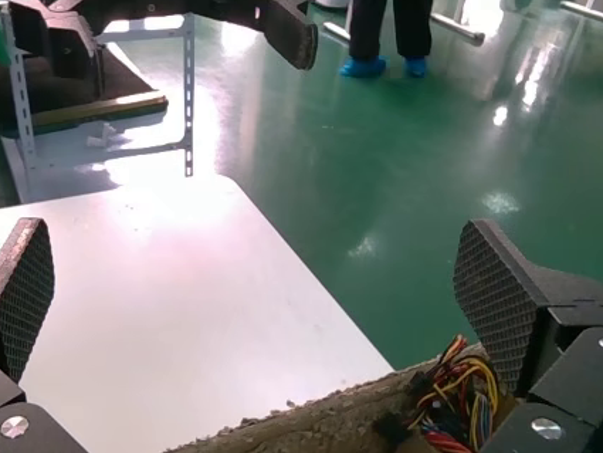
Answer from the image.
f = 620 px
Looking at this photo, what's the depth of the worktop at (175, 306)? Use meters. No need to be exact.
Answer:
0.8m.
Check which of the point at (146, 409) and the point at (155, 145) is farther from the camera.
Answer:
the point at (155, 145)
